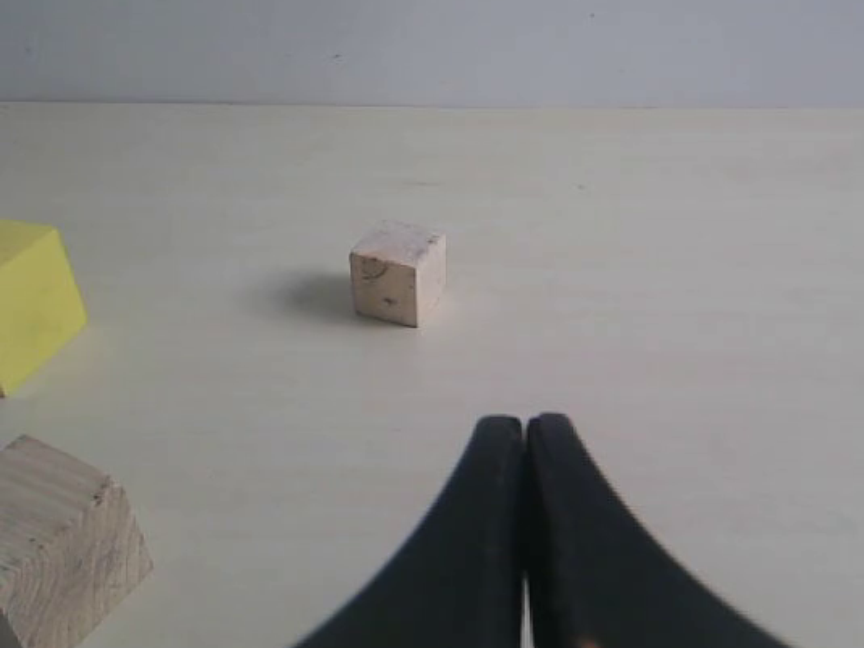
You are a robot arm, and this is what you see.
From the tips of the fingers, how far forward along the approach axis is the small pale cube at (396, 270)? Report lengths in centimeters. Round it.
29 centimeters along the approach axis.
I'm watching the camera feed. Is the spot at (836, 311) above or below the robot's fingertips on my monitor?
The spot at (836, 311) appears above the robot's fingertips in the photo.
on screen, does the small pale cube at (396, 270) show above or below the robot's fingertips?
In the picture, the small pale cube at (396, 270) is above the robot's fingertips.
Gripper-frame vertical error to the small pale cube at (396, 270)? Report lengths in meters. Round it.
The up/down offset of the small pale cube at (396, 270) from the tool axis, in the gripper frame, is 0.08 meters down.
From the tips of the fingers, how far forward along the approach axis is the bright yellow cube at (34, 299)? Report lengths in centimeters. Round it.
26 centimeters along the approach axis.
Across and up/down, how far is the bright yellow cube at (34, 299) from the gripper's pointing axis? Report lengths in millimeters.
The gripper should go 234 millimeters to the left and 85 millimeters down.
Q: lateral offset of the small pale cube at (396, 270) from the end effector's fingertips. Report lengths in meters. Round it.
About 0.06 meters to the left.
